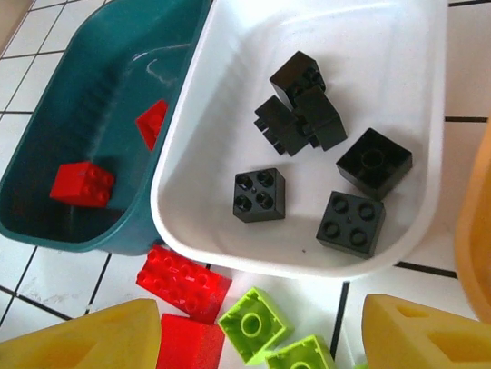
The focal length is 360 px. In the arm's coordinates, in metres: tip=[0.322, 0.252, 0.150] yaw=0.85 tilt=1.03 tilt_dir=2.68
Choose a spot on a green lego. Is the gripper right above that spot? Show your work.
Green lego: pixel (254, 324)
Going straight down, the gripper lands at: (356, 351)
Offset right in the image ≈ -0.055 m
Offset up in the image ≈ 0.016 m
Image right, in the arm's axes = (cos(yaw), sin(yaw)) = (cos(0.85), sin(0.85)) = (0.660, 0.751)
Image up, in the arm's axes = (-sin(yaw), cos(yaw)) = (-0.751, 0.660)
Move = offset right × image right + offset up × image up = -0.055 × (0.660, 0.751) + 0.016 × (-0.751, 0.660) = (-0.048, -0.031) m
Goal = tip + move = (0.322, 0.252) + (-0.048, -0.031) = (0.274, 0.221) m
Distance to move = √((-0.048)² + (-0.031)²) = 0.057 m
Lined up (within 0.02 m)? 0.057 ≥ 0.02, so no
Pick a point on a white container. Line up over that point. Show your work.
White container: pixel (369, 20)
Going straight down, the gripper lands at: (356, 351)
Offset right in the image ≈ 0.051 m
Offset up in the image ≈ 0.238 m
Image right, in the arm's axes = (cos(yaw), sin(yaw)) = (cos(0.85), sin(0.85)) = (0.660, 0.751)
Image up, in the arm's axes = (-sin(yaw), cos(yaw)) = (-0.751, 0.660)
Move = offset right × image right + offset up × image up = 0.051 × (0.660, 0.751) + 0.238 × (-0.751, 0.660) = (-0.145, 0.195) m
Goal = tip + move = (0.322, 0.252) + (-0.145, 0.195) = (0.177, 0.447) m
Distance to move = √((-0.145)² + 0.195²) = 0.243 m
Lined up before the move (within 0.02 m)? 0.243 ≥ 0.02, so no
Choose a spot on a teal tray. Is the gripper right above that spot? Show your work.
Teal tray: pixel (127, 57)
Going straight down, the gripper lands at: (356, 351)
Offset right in the image ≈ -0.194 m
Offset up in the image ≈ 0.297 m
Image right, in the arm's axes = (cos(yaw), sin(yaw)) = (cos(0.85), sin(0.85)) = (0.660, 0.751)
Image up, in the arm's axes = (-sin(yaw), cos(yaw)) = (-0.751, 0.660)
Move = offset right × image right + offset up × image up = -0.194 × (0.660, 0.751) + 0.297 × (-0.751, 0.660) = (-0.351, 0.050) m
Goal = tip + move = (0.322, 0.252) + (-0.351, 0.050) = (-0.029, 0.302) m
Distance to move = √((-0.351)² + 0.050²) = 0.355 m
Lined up (within 0.02 m)? 0.355 ≥ 0.02, so no
